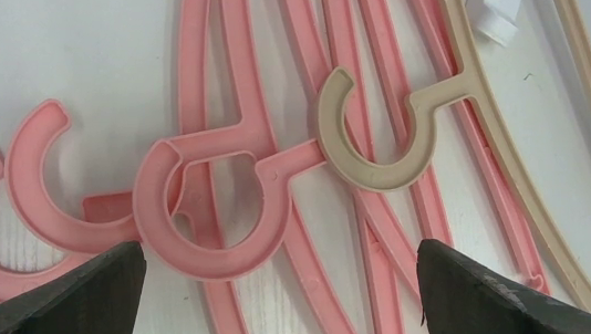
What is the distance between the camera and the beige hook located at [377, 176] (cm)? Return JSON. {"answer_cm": 27.2}
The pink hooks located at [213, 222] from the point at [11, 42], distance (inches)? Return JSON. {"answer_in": 5.3}
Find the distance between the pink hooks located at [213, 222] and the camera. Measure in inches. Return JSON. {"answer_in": 9.9}
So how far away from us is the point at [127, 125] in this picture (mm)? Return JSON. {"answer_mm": 248}
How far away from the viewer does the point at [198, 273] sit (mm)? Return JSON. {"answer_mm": 224}
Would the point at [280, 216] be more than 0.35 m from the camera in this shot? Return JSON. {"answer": false}
